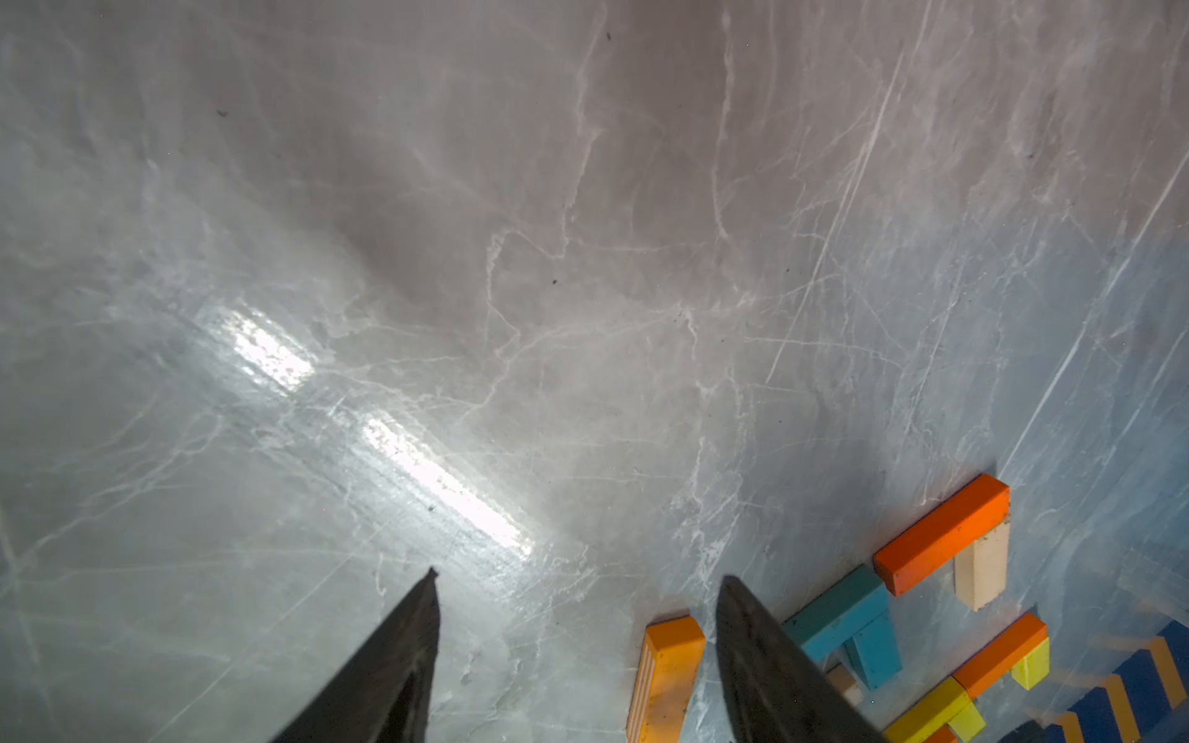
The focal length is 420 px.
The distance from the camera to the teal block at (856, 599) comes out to 25 centimetres.
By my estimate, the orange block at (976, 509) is 25 centimetres from the camera.
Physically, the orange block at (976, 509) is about 9 centimetres in length.
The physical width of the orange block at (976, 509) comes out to 3 centimetres.
